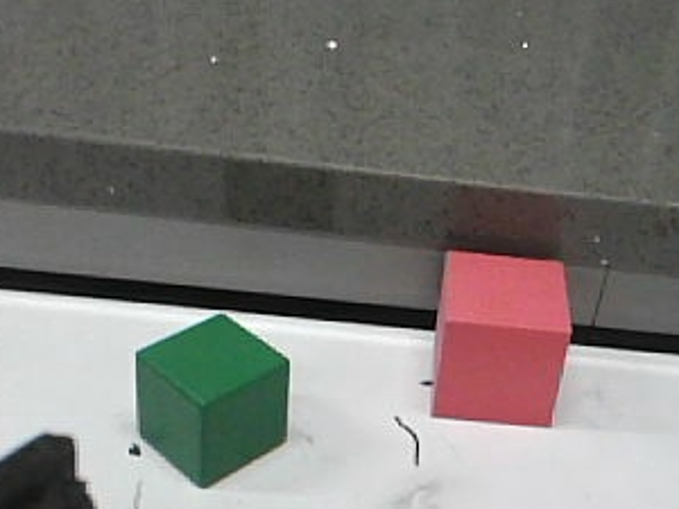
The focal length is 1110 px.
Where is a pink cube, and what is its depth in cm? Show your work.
Location: (503, 335)
Opposite edges: (494, 422), (510, 260)
Span in the image = sqrt((510 - 494)**2 + (422 - 260)**2) = 163 px
Physical span ~ 7.9 cm
Distance = focal length * physical span / span in the image = 1110 * 7.9 / 163 = 53.8 cm
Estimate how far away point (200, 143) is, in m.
0.544
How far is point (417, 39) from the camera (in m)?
0.689
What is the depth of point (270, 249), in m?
0.572
